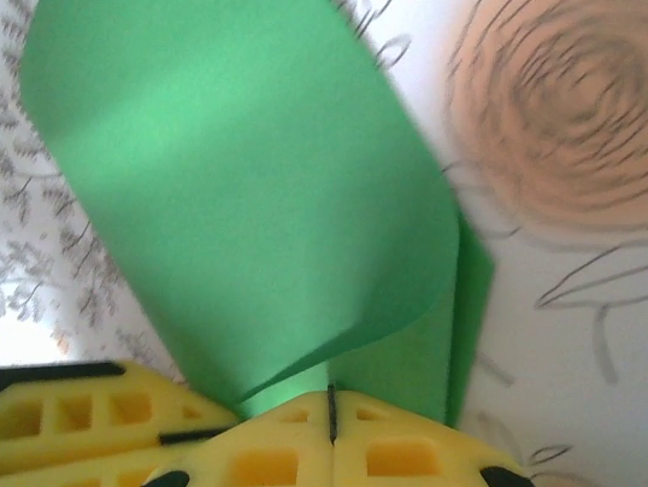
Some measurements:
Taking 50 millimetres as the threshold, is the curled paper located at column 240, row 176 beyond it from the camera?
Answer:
yes
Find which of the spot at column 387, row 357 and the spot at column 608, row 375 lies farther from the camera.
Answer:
the spot at column 387, row 357
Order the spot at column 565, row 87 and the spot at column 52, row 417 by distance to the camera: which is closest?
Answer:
the spot at column 565, row 87
